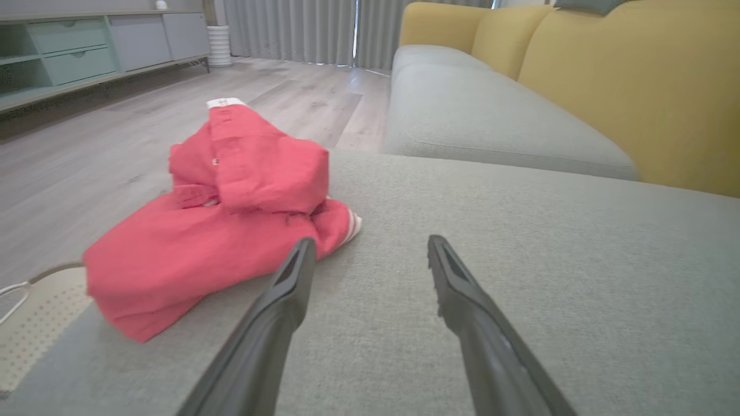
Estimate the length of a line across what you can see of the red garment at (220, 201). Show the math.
Real span ≈ 17.9 cm
Endpoints: (86, 266), (326, 150)
Span in pixels = √((326 − 86)² + (266 − 150)²) = 267 px
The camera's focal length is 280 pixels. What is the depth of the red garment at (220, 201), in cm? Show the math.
Depth = focal length × real span ÷ span in pixels = 280 × 17.9 ÷ 267 = 18.8 cm
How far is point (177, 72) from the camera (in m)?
2.52
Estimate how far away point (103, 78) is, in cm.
159.5
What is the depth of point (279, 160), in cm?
22.7
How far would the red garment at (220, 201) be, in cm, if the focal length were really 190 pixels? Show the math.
Depth = focal length × real span ÷ span in pixels = 190 × 17.9 ÷ 267 = 12.7 cm
